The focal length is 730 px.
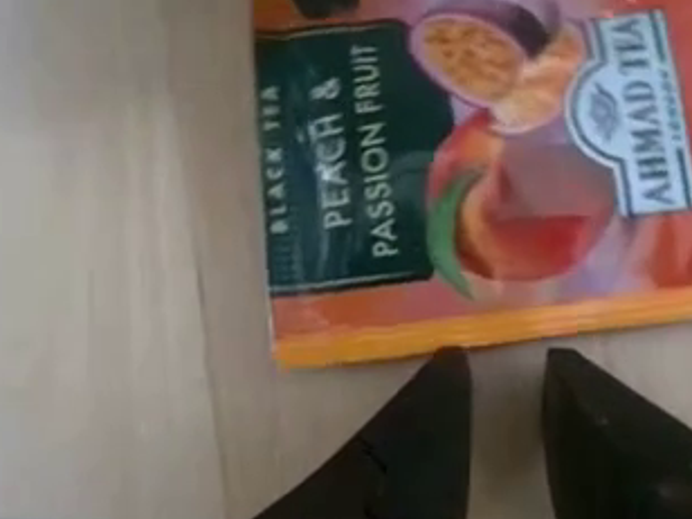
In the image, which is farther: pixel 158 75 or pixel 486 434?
pixel 158 75

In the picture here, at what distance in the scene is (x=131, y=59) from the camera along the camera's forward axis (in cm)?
12.7

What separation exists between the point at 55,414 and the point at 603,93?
0.098 m

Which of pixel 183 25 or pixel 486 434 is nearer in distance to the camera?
pixel 486 434

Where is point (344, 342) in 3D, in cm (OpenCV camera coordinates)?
(0.0, 1.2, 10.9)

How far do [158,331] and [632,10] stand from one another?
91 mm

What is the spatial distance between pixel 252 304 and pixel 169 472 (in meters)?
0.028

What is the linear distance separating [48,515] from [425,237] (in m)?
0.070

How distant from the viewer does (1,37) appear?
0.131m

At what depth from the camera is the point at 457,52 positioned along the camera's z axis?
11.7 cm

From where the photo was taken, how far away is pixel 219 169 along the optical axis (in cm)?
12.0

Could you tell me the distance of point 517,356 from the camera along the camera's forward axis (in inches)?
4.22

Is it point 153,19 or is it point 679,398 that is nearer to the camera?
point 679,398

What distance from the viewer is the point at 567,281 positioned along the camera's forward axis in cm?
10.6

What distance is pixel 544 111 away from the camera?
0.112 metres

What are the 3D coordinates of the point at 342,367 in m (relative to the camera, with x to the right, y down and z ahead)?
(0.000, 0.016, 0.111)

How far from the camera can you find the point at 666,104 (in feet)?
0.361

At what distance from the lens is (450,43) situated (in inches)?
4.61

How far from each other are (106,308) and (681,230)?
90 mm

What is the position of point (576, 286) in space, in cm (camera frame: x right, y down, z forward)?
(3.5, 0.4, 10.6)
